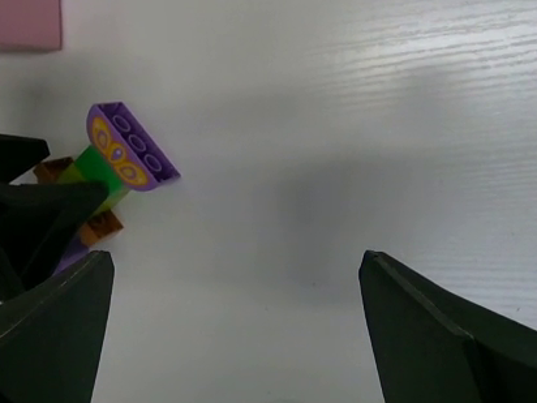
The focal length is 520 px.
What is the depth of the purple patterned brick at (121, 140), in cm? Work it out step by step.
Physical span ≈ 6.2 cm
Edge pixels: (94, 106), (158, 186)
Span in the image = √((158 - 94)² + (186 - 106)²) = 102 px
Depth = focal length · physical span / span in the image = 520 · 6.2 / 102 = 31.6 cm
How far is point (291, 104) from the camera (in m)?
0.30
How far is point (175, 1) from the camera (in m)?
0.31
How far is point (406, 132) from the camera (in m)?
0.28
